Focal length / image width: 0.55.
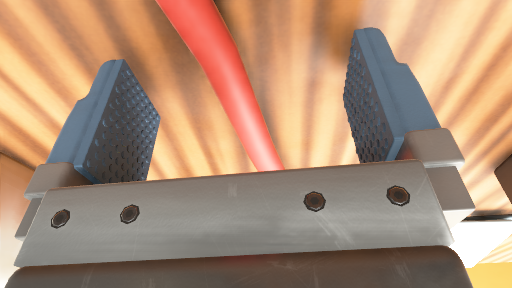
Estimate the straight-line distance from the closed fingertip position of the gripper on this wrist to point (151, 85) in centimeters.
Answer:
5.3

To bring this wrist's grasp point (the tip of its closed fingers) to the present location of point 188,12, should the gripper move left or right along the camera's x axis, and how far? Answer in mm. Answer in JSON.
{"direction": "left", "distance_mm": 17}

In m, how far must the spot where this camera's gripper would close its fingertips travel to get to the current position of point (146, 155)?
0.06

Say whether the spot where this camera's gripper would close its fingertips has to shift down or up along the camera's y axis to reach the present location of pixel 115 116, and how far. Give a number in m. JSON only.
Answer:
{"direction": "down", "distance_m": 0.018}

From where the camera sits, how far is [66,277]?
0.198ft

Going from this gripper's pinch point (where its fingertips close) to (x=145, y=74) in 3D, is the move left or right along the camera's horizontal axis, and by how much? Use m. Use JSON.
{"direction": "left", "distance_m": 0.049}

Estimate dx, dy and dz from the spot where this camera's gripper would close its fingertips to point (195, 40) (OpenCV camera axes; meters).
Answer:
(-0.017, -0.010, -0.020)

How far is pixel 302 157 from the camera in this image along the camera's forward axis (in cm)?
20.8

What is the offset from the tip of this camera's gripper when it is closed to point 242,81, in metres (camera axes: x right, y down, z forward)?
(0.000, 0.000, 0.002)

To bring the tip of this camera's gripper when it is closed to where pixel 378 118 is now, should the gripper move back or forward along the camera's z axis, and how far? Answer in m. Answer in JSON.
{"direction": "back", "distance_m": 0.040}

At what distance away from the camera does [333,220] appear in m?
0.06

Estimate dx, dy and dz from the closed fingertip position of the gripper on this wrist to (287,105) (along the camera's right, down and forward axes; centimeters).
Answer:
(2.4, 0.7, 3.5)

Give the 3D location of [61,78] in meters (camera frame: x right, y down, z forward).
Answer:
(-0.099, -0.033, 0.145)

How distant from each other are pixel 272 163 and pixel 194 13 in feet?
0.35

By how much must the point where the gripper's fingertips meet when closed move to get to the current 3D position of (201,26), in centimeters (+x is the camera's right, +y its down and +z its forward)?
(-1.4, -1.4, -2.4)

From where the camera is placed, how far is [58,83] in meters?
0.15

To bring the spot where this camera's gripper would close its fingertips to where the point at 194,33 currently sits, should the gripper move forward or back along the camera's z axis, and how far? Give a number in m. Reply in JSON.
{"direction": "back", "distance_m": 0.023}

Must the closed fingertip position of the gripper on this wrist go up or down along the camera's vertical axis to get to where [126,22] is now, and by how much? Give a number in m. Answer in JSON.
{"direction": "up", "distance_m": 0.023}
